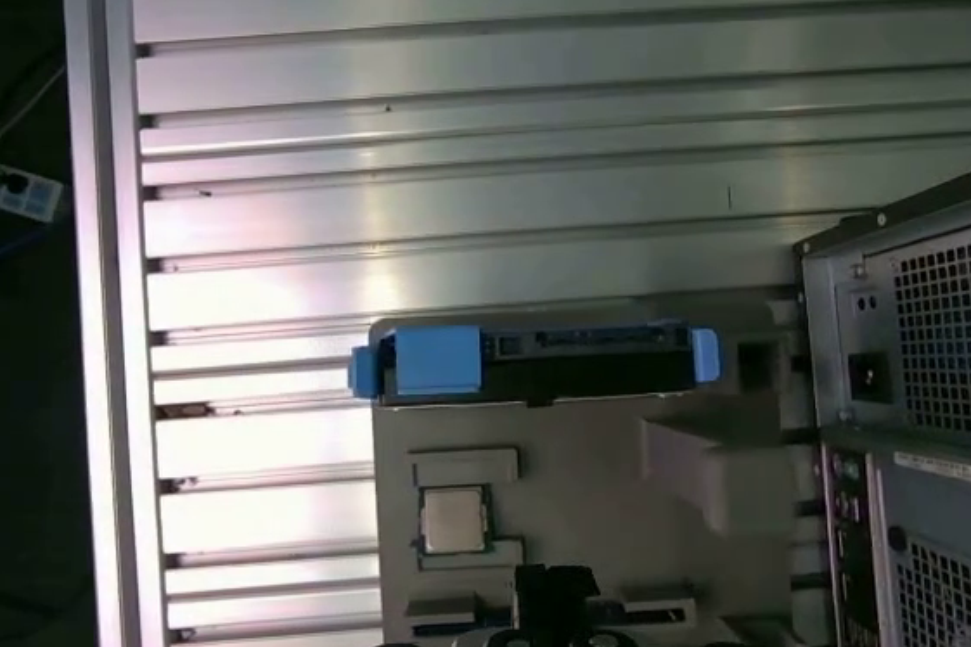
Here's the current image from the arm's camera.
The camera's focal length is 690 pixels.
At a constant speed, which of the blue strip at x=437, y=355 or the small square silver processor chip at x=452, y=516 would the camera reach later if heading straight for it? The small square silver processor chip
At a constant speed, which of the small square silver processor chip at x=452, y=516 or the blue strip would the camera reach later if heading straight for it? The small square silver processor chip
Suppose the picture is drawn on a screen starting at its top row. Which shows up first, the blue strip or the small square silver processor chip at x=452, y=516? The blue strip
